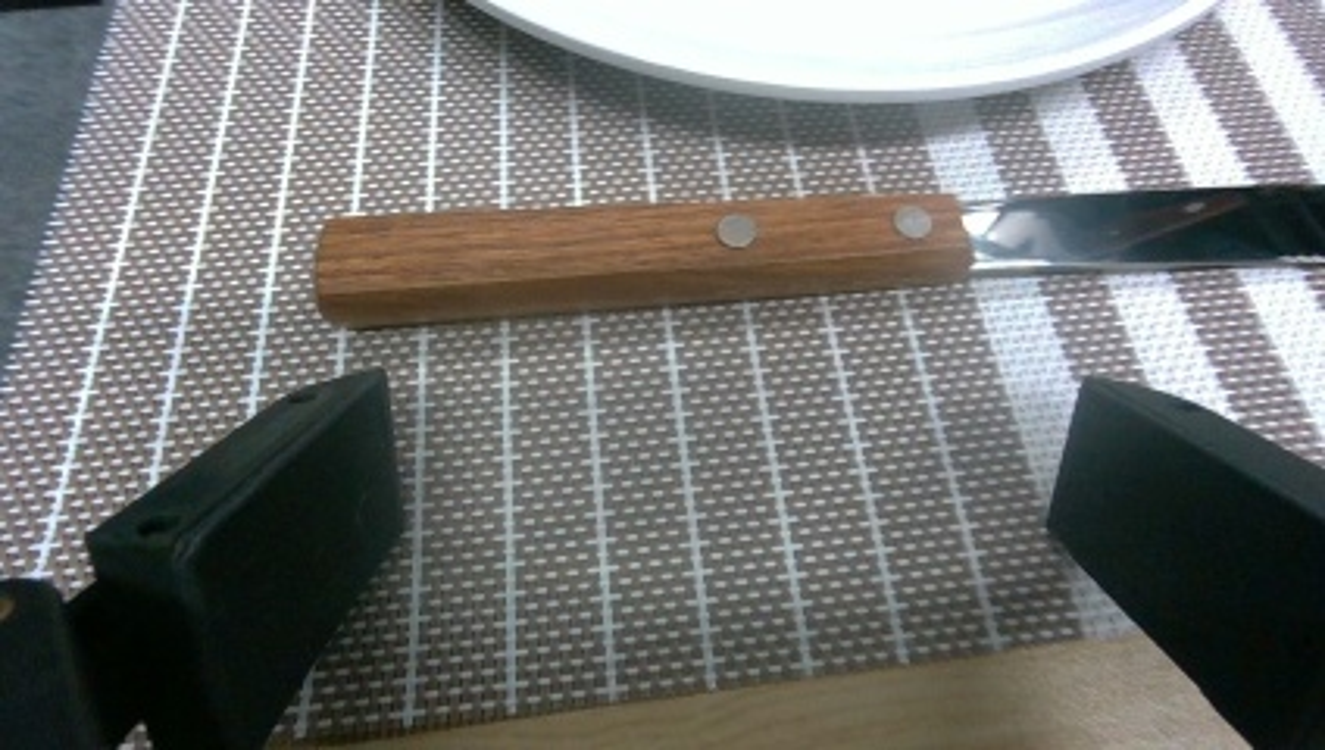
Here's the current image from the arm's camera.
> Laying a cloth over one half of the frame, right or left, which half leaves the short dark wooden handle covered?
left
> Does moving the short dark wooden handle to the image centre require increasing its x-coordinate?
yes
